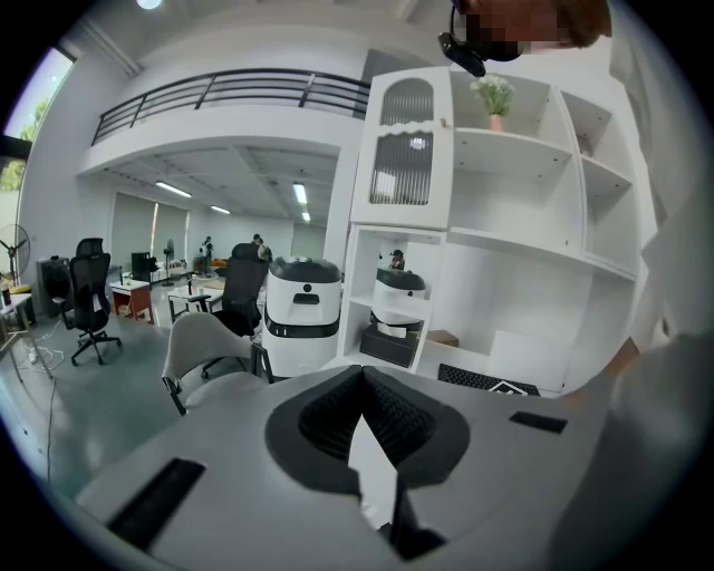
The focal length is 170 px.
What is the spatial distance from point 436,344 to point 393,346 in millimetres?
223

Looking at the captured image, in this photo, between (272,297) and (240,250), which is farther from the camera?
(240,250)

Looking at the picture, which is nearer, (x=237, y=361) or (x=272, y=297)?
(x=272, y=297)

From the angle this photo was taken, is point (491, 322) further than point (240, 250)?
No

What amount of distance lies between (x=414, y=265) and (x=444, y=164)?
4.809ft

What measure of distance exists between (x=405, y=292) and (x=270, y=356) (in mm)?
1102

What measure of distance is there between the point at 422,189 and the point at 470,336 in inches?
42.14

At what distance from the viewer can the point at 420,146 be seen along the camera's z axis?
0.400 metres

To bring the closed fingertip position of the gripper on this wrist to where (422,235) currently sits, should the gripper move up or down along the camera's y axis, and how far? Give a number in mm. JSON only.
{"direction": "up", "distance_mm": 195}

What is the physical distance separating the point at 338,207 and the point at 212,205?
4.646m

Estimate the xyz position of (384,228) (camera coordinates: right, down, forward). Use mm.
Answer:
(75, -170, 492)

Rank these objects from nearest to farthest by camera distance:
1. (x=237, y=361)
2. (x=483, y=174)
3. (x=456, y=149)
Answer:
(x=456, y=149) → (x=483, y=174) → (x=237, y=361)

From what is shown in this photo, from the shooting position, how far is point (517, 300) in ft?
2.430

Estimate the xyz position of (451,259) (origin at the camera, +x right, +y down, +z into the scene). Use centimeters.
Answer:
(75.0, -20.5, 127.3)

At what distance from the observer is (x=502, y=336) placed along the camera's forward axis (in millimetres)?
554

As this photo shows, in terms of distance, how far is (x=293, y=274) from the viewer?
0.996 m

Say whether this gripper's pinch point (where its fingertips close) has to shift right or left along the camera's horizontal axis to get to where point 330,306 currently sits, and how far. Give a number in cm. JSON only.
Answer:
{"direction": "left", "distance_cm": 19.8}

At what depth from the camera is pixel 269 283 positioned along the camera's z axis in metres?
1.036

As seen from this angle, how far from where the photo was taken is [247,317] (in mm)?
1255

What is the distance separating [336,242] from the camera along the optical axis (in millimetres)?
1698

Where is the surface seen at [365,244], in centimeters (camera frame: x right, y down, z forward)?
(2.1, -13.9, 58.1)

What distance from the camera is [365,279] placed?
24.98 inches

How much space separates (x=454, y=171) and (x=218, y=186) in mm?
4821

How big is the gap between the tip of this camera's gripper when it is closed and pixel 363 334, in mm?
551

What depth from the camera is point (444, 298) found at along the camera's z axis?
1.322m

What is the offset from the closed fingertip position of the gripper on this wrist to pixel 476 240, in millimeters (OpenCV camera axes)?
(346, -186, 331)

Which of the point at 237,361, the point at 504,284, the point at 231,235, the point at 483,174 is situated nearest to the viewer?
the point at 483,174
